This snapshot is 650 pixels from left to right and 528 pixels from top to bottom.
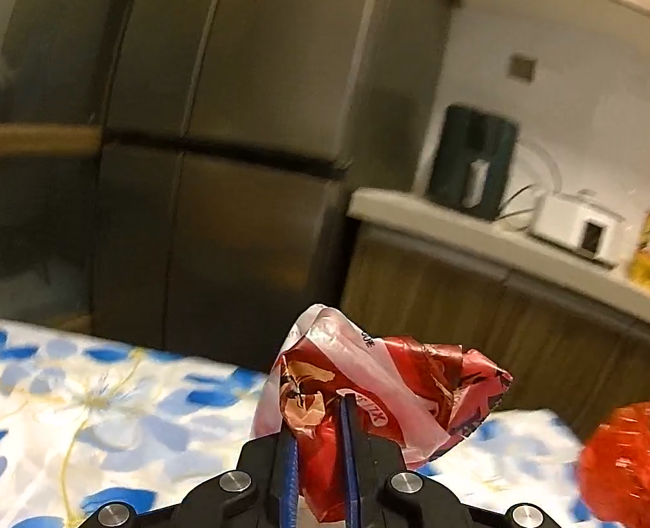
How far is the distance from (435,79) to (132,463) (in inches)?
50.48

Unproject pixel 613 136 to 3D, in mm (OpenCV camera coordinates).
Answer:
(933, -451, 987)

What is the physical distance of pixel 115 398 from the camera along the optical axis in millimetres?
256

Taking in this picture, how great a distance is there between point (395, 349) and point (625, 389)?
2.657 feet

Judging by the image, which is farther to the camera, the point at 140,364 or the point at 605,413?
the point at 605,413

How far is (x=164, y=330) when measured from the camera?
3.013 ft

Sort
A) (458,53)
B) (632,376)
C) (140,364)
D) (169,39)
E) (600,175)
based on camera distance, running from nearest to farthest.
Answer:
(140,364), (632,376), (169,39), (600,175), (458,53)

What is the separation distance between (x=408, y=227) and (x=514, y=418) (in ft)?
1.47

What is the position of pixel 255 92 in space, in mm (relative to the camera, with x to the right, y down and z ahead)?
(-132, -336, 711)

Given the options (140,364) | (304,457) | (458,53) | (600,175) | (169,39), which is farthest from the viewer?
(458,53)

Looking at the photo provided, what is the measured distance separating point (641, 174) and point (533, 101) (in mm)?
434

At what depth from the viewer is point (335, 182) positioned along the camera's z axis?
2.334 ft

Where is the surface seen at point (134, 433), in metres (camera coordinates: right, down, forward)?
(-0.130, 0.111, 0.226)

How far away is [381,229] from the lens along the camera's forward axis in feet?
2.61

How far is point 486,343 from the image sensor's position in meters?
0.74

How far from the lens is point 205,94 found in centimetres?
75.9

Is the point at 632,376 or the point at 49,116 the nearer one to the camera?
the point at 632,376

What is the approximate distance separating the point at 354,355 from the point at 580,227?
0.94 meters

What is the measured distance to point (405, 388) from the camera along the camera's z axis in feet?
0.40

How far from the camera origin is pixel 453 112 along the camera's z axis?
100.0 centimetres

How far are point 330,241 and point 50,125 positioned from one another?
823 mm

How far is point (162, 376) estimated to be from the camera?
303mm

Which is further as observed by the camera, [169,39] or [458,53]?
[458,53]
